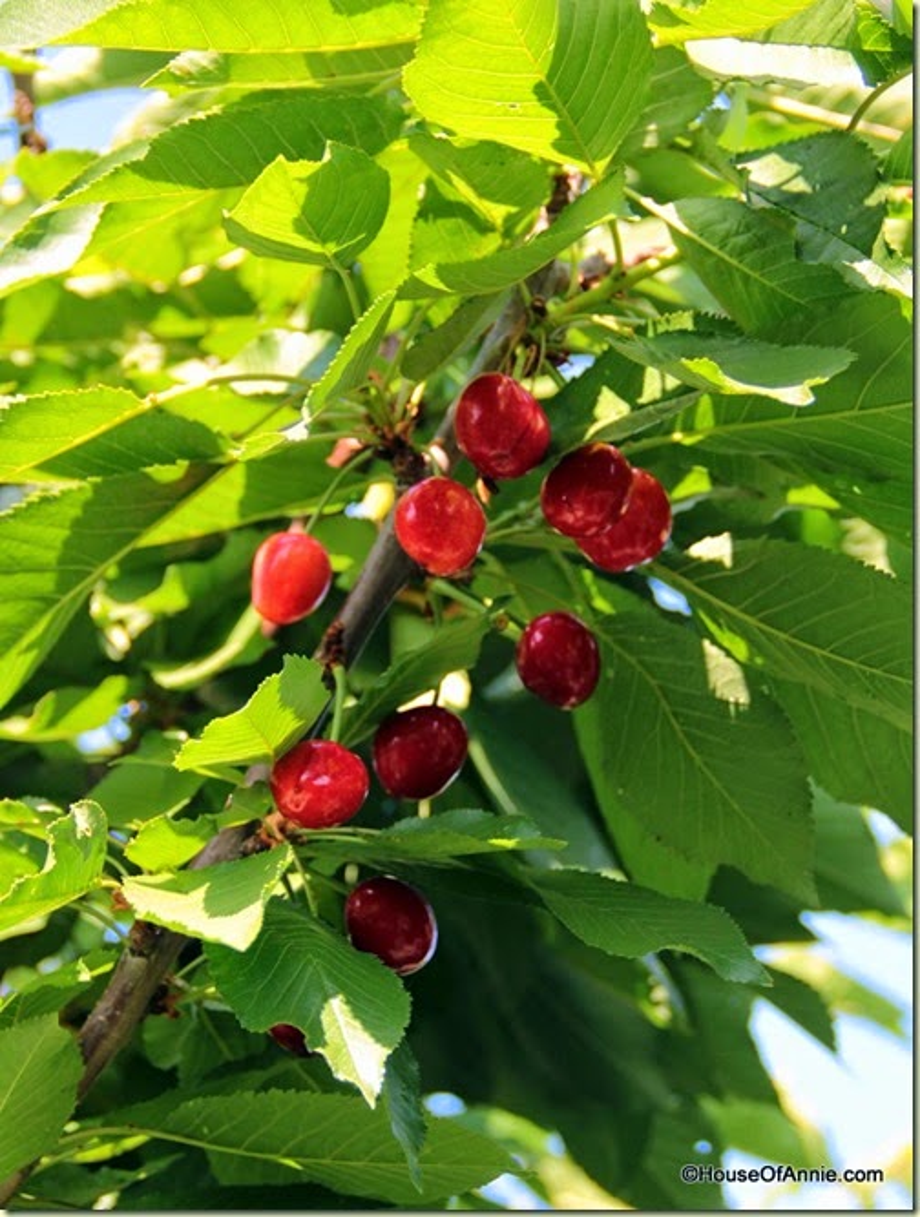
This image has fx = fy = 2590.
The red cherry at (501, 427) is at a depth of 58.0 cm.
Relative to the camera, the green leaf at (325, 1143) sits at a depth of 56.5 cm.
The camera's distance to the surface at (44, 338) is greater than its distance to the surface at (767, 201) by 18.7 cm.
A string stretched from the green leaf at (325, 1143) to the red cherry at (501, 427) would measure 16.3 cm.
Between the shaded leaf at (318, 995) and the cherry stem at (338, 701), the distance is 8.6 cm.
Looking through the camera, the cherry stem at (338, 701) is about 56.9 cm away.
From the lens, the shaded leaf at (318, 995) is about 50.2 cm away.
